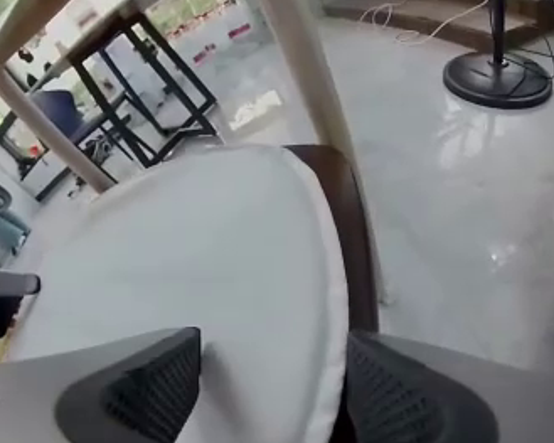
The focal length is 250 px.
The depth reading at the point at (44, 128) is 10.2 inches.
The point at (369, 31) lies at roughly 56.6 inches from the camera.
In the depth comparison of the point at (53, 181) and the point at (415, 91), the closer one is the point at (415, 91).
